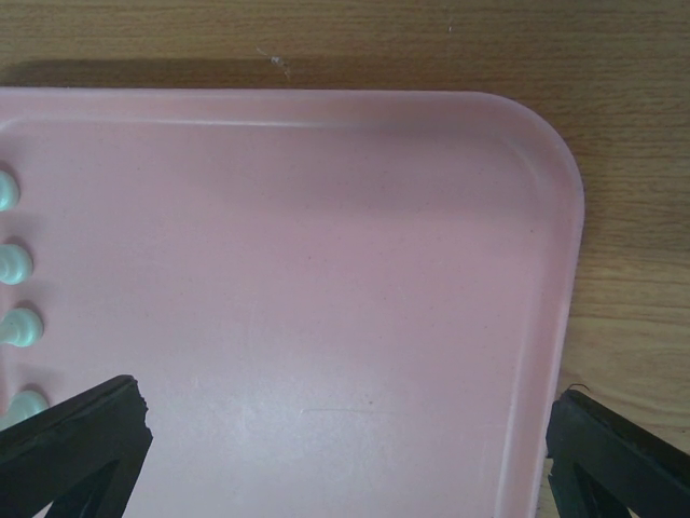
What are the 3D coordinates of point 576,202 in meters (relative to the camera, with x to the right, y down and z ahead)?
(0.064, -0.015, 0.116)

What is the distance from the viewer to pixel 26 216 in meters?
0.16

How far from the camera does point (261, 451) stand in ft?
0.54

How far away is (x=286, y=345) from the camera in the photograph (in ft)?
0.51

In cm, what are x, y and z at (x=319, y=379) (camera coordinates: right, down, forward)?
(-1.0, 4.4, 15.4)

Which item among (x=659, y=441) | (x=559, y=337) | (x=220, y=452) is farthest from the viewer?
(x=220, y=452)

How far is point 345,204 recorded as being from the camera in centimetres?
14.0

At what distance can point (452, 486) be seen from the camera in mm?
154

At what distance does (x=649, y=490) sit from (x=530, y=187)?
0.09 meters

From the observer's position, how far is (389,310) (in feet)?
0.47

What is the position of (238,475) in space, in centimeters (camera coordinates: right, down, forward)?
(-4.3, 8.8, 16.9)

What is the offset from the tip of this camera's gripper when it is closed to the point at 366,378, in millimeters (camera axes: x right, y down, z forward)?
(6, 9, 56)

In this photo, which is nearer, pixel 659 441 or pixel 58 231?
pixel 659 441

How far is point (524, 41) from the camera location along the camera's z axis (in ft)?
0.40

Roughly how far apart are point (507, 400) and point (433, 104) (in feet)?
0.33

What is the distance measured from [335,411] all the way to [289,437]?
0.073 feet

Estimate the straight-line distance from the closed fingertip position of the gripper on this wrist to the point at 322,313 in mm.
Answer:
56

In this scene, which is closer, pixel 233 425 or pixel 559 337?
pixel 559 337

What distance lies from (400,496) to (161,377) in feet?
0.34

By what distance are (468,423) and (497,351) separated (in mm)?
29

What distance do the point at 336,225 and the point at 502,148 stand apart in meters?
0.06

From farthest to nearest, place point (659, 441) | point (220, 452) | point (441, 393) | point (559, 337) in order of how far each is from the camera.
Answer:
point (220, 452) → point (441, 393) → point (559, 337) → point (659, 441)

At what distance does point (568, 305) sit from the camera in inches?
4.83

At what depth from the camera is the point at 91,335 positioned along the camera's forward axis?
0.17 metres

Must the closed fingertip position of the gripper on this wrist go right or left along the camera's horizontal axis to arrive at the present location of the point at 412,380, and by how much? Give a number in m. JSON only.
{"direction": "right", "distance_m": 0.022}

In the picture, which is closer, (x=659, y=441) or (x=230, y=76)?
(x=659, y=441)

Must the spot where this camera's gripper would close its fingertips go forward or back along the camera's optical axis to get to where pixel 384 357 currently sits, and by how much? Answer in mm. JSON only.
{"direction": "forward", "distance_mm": 53}
